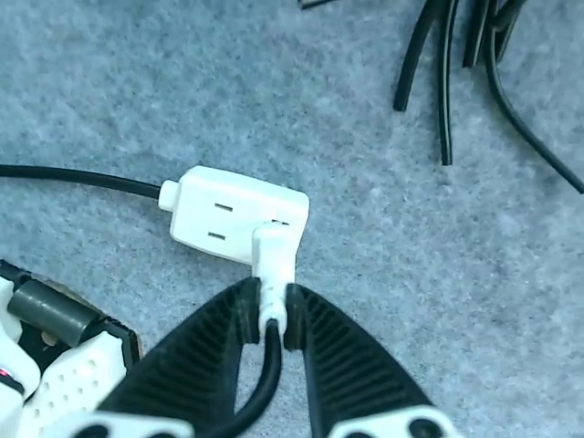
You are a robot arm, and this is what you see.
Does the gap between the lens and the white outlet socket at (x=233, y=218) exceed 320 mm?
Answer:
No.
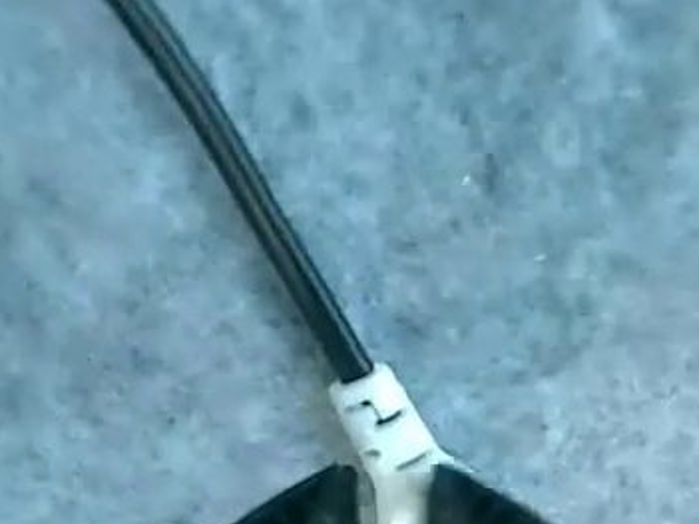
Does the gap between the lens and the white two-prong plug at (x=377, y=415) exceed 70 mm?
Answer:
Yes.
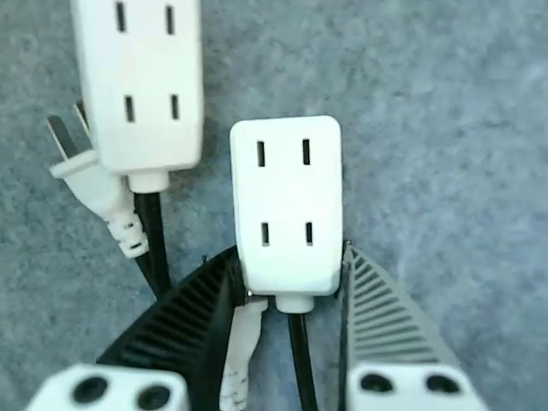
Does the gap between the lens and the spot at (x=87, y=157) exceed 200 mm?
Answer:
No.
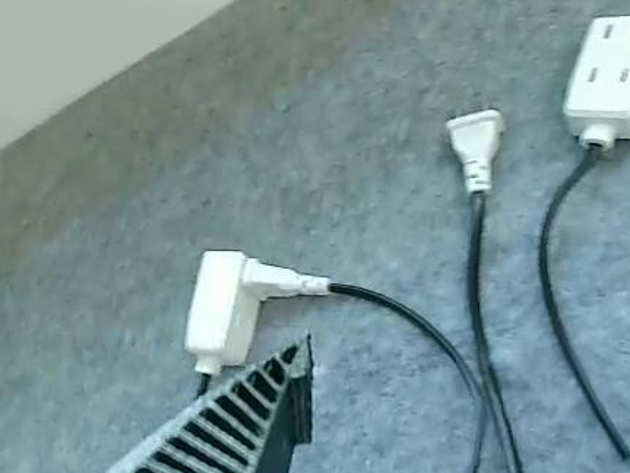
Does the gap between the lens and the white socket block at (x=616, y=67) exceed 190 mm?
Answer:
Yes.
